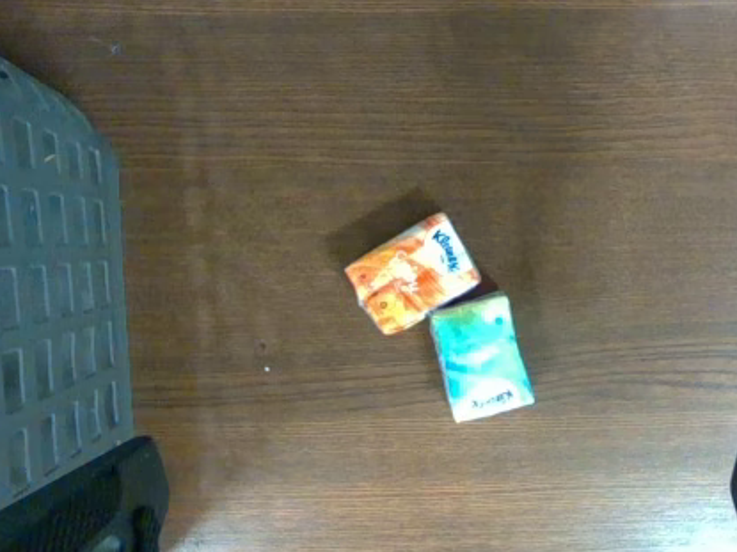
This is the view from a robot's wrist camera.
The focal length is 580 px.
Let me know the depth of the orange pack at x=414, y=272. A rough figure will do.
37 centimeters
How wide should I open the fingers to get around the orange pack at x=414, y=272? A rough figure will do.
5 centimeters
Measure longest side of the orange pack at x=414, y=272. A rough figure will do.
7 centimeters
